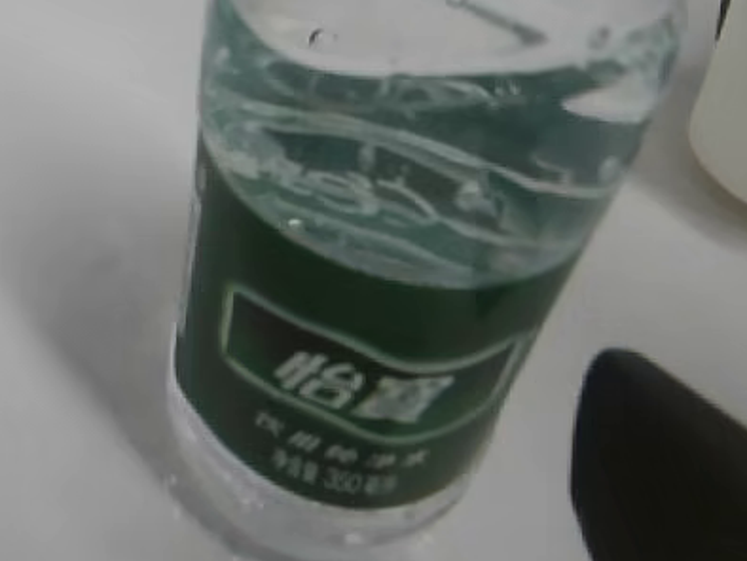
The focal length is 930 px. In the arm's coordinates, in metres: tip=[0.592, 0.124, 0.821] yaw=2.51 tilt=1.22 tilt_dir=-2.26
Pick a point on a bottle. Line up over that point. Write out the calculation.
Bottle: at (340, 198)
Going straight down, the gripper lands at: (255, 395)
Error right in the picture ≈ 0.004 m
Error up in the picture ≈ 0.006 m
Picture right, in the arm's axes = (cos(yaw), sin(yaw)) = (cos(2.51), sin(2.51)) = (-0.807, 0.590)
Picture up, in the arm's axes = (-sin(yaw), cos(yaw)) = (-0.590, -0.807)
Move = error right · picture right + error up · picture up = 0.004 · (-0.807, 0.590) + 0.006 · (-0.590, -0.807) = (-0.007, -0.002) m
New position = tip + move = (0.592, 0.124) + (-0.007, -0.002) = (0.585, 0.122) m
Length of the move = √((-0.007)² + (-0.002)²) = 0.007 m
Already lined up (within 0.02 m)? 0.007 < 0.02, so yes
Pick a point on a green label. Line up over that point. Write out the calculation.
Green label: at (357, 387)
Going straight down, the gripper lands at: (255, 395)
Error right in the picture ≈ 0.013 m
Error up in the picture ≈ -0.002 m
Picture right, in the arm's axes = (cos(yaw), sin(yaw)) = (cos(2.51), sin(2.51)) = (-0.807, 0.590)
Picture up, in the arm's axes = (-sin(yaw), cos(yaw)) = (-0.590, -0.807)
Move = error right · picture right + error up · picture up = 0.013 · (-0.807, 0.590) + (-0.002) · (-0.590, -0.807) = (-0.009, 0.009) m
New position = tip + move = (0.592, 0.124) + (-0.009, 0.009) = (0.583, 0.133) m
Length of the move = √((-0.009)² + 0.009²) = 0.013 m
Already lined up (within 0.02 m)? 0.013 < 0.02, so yes
